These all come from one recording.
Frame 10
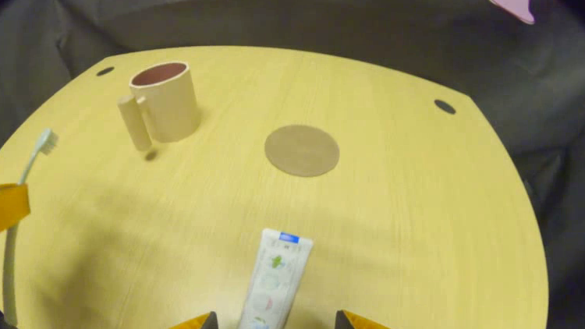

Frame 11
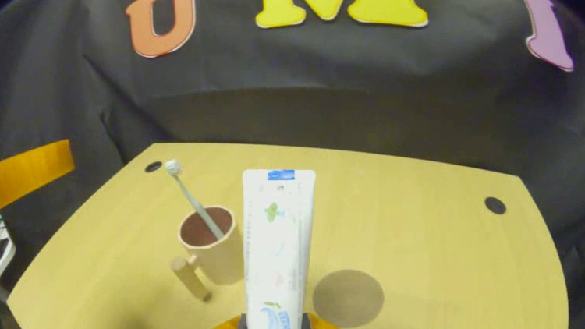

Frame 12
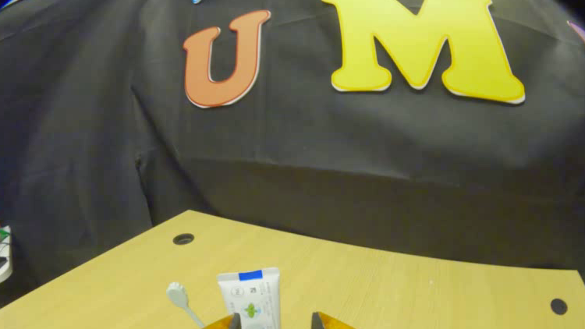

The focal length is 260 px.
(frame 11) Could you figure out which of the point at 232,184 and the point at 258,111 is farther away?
The point at 258,111.
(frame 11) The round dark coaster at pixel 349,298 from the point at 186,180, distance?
48.2cm.
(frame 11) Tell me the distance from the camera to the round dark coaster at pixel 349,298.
28.7cm.
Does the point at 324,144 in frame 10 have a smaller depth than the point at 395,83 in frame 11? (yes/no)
Yes.
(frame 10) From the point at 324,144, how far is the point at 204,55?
44.6cm.
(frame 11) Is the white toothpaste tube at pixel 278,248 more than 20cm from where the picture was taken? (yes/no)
No.
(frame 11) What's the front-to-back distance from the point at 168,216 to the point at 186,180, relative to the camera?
11.6cm.
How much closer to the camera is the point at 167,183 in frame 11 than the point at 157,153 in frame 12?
23.0cm.
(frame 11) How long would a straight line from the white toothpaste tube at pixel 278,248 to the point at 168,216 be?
45.1cm.
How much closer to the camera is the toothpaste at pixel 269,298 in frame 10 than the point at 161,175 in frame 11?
47.0cm.
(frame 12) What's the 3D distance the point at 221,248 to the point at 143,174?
56.8cm.
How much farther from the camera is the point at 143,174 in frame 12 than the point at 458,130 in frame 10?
45.3cm.
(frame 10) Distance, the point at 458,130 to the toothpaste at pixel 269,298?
46.0cm.
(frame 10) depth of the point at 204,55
56.0cm.
